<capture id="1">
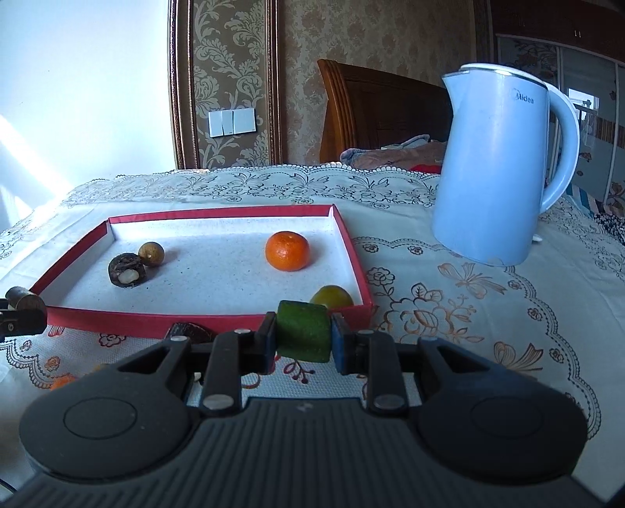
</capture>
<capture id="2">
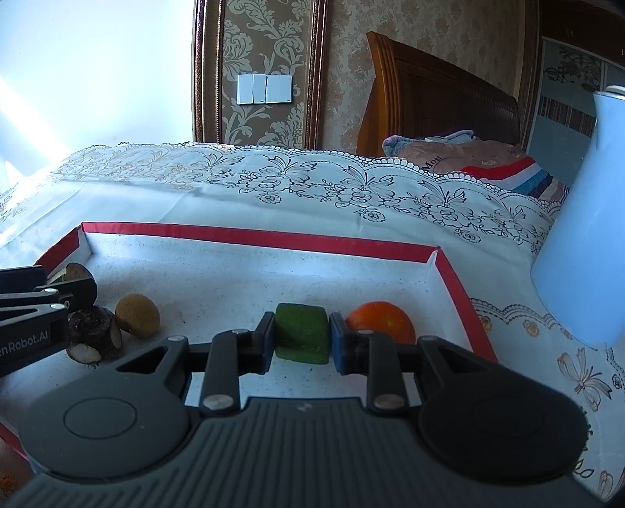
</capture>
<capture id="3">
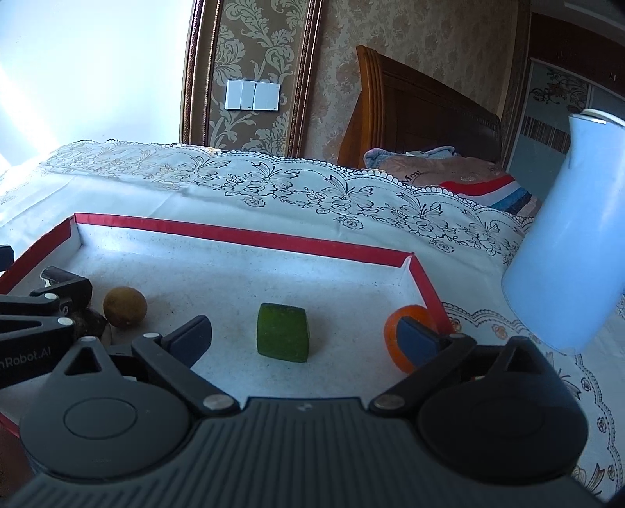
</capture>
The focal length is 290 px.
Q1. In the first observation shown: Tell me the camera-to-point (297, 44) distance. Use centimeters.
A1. about 100.0 cm

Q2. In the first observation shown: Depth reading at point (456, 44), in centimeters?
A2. about 168.2 cm

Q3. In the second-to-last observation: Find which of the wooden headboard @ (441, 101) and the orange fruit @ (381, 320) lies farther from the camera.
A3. the wooden headboard

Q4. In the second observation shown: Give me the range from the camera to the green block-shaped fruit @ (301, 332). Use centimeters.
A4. about 12.4 cm

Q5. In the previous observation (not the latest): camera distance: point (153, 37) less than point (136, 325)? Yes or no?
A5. no

